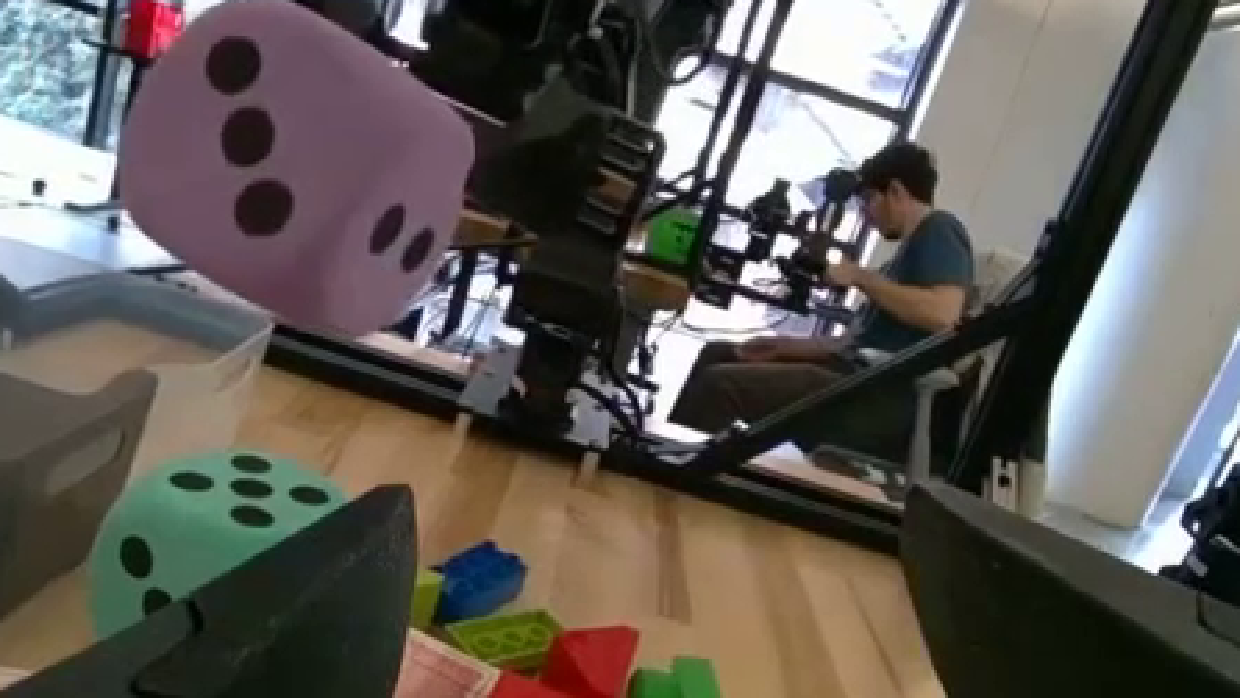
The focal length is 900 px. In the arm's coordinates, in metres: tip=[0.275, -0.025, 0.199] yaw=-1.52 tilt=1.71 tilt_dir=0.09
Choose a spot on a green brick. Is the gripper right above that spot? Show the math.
Green brick: pixel (510, 640)
Going straight down, the gripper lands: below the image
Gap right in the image: about 0.006 m
Gap up in the image: about 0.291 m
Image right, in the arm's axes = (cos(yaw), sin(yaw)) = (cos(-1.52), sin(-1.52)) = (0.051, -0.999)
Image up, in the arm's axes = (-sin(yaw), cos(yaw)) = (0.999, 0.051)
Move = gap right * image right + gap up * image up = 0.006 * (0.051, -0.999) + 0.291 * (0.999, 0.051) = (0.291, 0.009) m
Target = tip + move = (0.275, -0.025) + (0.291, 0.009) = (0.566, -0.016) m
Distance to move = sqrt(0.291^2 + 0.009^2) = 0.291 m
Lined up (within 0.02 m)? 0.291 >= 0.02, so no
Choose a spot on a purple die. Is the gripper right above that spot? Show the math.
Purple die: pixel (298, 154)
Going straight down, the gripper lands: below the image
Gap right in the image: about -0.107 m
Gap up in the image: about 0.168 m
Image right, in the arm's axes = (cos(yaw), sin(yaw)) = (cos(-1.52), sin(-1.52)) = (0.051, -0.999)
Image up, in the arm's axes = (-sin(yaw), cos(yaw)) = (0.999, 0.051)
Move = gap right * image right + gap up * image up = -0.107 * (0.051, -0.999) + 0.168 * (0.999, 0.051) = (0.162, 0.115) m
Target = tip + move = (0.275, -0.025) + (0.162, 0.115) = (0.437, 0.090) m
Distance to move = sqrt(0.162^2 + 0.115^2) = 0.199 m
Lined up (within 0.02 m)? 0.199 >= 0.02, so no
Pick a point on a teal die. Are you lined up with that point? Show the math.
Teal die: pixel (218, 507)
Going straight down, the gripper lands: below the image
Gap right in the image: about -0.122 m
Gap up in the image: about 0.223 m
Image right, in the arm's axes = (cos(yaw), sin(yaw)) = (cos(-1.52), sin(-1.52)) = (0.051, -0.999)
Image up, in the arm's axes = (-sin(yaw), cos(yaw)) = (0.999, 0.051)
Move = gap right * image right + gap up * image up = -0.122 * (0.051, -0.999) + 0.223 * (0.999, 0.051) = (0.217, 0.133) m
Target = tip + move = (0.275, -0.025) + (0.217, 0.133) = (0.492, 0.108) m
Distance to move = sqrt(0.217^2 + 0.133^2) = 0.255 m
Lined up (within 0.02 m)? 0.255 >= 0.02, so no
